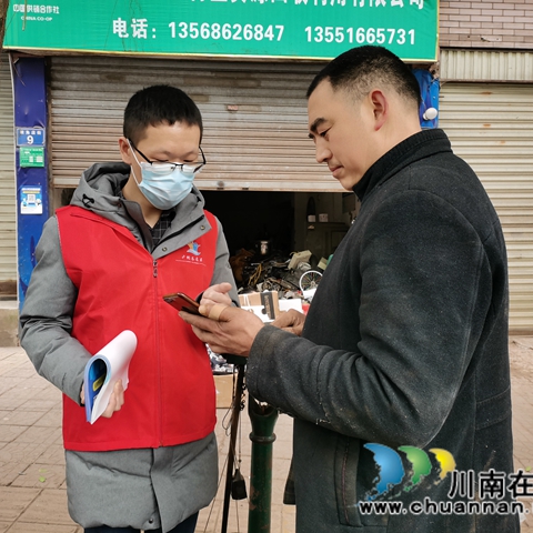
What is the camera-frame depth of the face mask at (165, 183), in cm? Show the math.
Edge pixels: (138, 163), (201, 163)
Real size across the line of sight ≈ 14.6 cm
Size in pixels = 201 − 138 = 63 px
Focal length ≈ 550 px
Depth = focal length × real size ÷ size in pixels = 550 × 14.6 ÷ 63 = 127.5 cm
